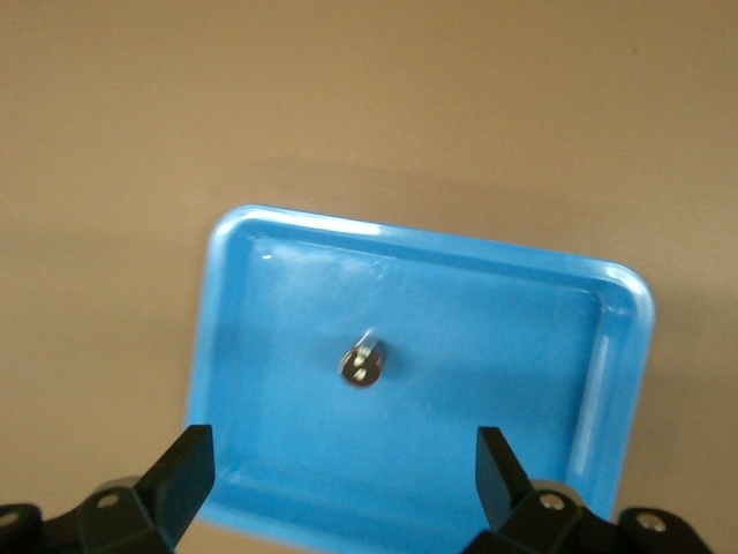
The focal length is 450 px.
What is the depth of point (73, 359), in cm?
40.4
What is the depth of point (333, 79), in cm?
36.1
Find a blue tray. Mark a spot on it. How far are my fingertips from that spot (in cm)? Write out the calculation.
Where the fingertips would meet: pixel (344, 451), depth ≈ 16.4 cm
Blue tray: pixel (524, 341), depth ≈ 35.4 cm
Forward = object depth - fingertip depth = 35.4 - 16.4 = 19.0 cm
Right of the fingertips ≈ 13.1 cm
Down from the fingertips ≈ -1.5 cm
Distance = √(forward² + right² + down²) = √(19.0² + 13.1² + (-1.5)²) = 23.1 cm
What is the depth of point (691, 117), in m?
0.330
